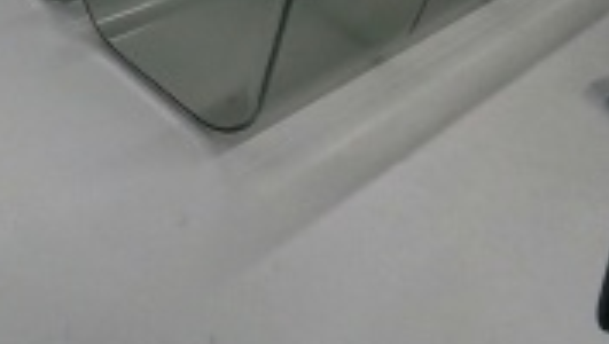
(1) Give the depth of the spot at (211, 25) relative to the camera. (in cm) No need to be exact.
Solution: Around 16 cm.
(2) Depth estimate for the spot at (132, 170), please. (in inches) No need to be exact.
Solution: Around 6 in.
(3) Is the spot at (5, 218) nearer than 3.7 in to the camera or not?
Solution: No
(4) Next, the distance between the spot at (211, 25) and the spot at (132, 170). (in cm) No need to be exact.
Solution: They're about 4 cm apart.
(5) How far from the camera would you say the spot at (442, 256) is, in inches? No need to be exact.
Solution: I'd say 7 in.
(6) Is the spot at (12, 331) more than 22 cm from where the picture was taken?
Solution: No
